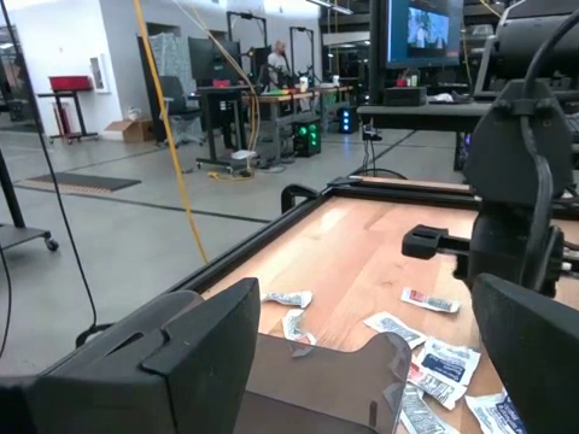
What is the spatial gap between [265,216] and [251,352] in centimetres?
306.6

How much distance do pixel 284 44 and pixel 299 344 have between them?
483.8cm

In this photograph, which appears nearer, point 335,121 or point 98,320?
point 98,320

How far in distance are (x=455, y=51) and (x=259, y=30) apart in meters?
4.073

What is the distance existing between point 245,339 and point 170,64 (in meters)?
5.065

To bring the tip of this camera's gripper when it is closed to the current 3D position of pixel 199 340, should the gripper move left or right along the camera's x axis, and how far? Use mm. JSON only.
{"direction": "left", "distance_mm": 37}

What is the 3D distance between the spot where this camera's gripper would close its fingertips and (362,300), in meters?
0.339

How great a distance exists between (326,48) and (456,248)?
5.245m

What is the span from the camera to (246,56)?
15.033ft

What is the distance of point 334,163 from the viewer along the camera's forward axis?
4.744 m

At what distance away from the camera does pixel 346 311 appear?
41.5 centimetres

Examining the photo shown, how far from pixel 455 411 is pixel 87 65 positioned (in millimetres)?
6385

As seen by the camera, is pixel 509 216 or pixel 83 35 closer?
pixel 509 216

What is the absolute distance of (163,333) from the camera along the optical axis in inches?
2.96

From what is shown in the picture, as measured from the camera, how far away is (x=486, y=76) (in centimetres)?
28.6

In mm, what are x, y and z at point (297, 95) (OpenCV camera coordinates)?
(101, -1356, 4393)

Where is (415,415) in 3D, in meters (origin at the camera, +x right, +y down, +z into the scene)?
(0.093, 0.145, 0.276)

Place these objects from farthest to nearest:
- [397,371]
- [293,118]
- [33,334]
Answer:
1. [293,118]
2. [33,334]
3. [397,371]

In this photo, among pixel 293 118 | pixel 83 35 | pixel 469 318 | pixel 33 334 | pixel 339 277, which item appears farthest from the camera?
pixel 83 35

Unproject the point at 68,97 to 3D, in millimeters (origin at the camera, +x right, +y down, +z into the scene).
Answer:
(-3018, -1651, 5672)

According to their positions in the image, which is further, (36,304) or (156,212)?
(156,212)

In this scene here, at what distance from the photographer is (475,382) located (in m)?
0.302

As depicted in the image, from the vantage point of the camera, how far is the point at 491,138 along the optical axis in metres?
0.232

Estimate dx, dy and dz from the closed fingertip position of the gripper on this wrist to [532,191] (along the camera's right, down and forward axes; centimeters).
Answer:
(12.7, -3.6, 11.6)

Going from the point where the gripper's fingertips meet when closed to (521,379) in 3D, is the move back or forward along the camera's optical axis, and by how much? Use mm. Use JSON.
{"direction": "back", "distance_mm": 28}

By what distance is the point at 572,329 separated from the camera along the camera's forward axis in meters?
0.066

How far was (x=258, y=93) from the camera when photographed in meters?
4.450
